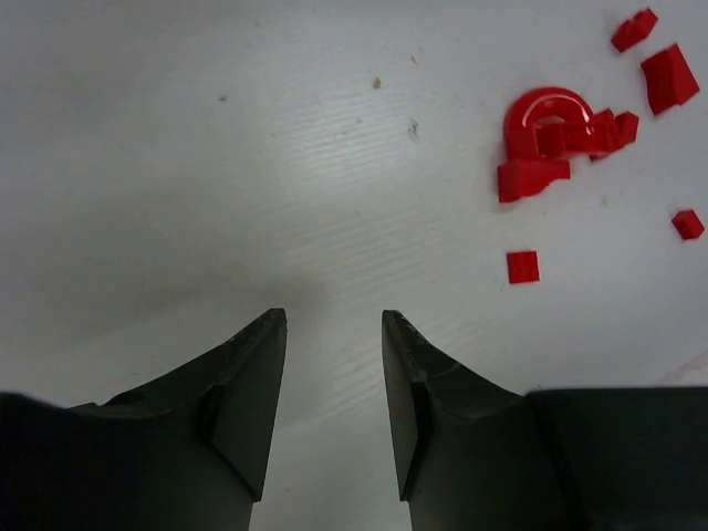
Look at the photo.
Operator: Would pushing the small red lego located at column 522, row 262 toward the gripper mean moving it leftward in the camera's view?
Robot: yes
Operator: Going from the top of the image toward the bottom, which do you get to later: the small red lego located at column 522, row 262 or the tiny red lego located at column 672, row 85?
Robot: the small red lego
Operator: If the tiny red lego located at column 672, row 85 gets towed away from the middle of the image, which side goes first, right or left?
Robot: right
Operator: Suppose the small red lego located at column 522, row 262 gets bumped rightward in the photo. Does that move it toward the centre?
Robot: no
Operator: If you push the tiny red lego located at column 672, row 85 sideways from its left side, as seen from the camera, does it move away from the gripper or toward the gripper?
Robot: away from the gripper
